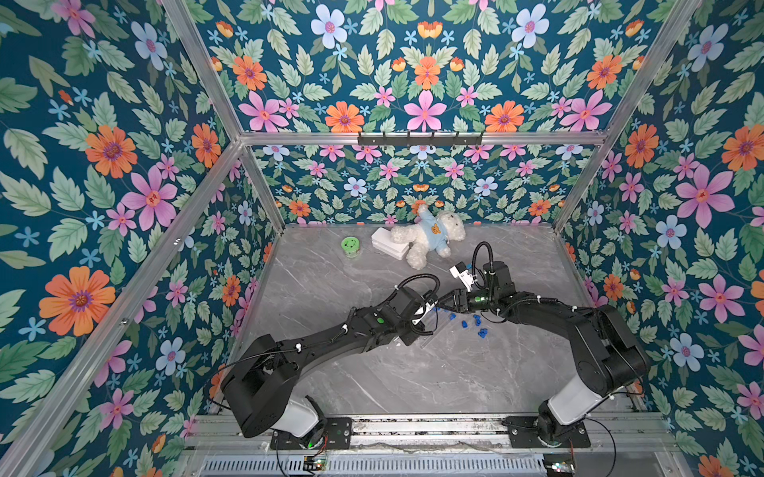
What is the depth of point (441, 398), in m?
0.813
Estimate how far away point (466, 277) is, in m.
0.845
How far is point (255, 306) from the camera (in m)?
1.048
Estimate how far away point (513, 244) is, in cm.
117.1
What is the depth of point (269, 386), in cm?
42.4
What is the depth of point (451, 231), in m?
1.121
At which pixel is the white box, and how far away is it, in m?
(382, 240), 1.117 m
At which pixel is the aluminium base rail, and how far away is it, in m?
(207, 432), 0.769 m
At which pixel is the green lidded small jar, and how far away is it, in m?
(350, 245), 1.105 m
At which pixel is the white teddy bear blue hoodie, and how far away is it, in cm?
(430, 232), 109.3 cm
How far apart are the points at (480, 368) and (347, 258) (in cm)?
60.3
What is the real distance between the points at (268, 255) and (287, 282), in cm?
21.2
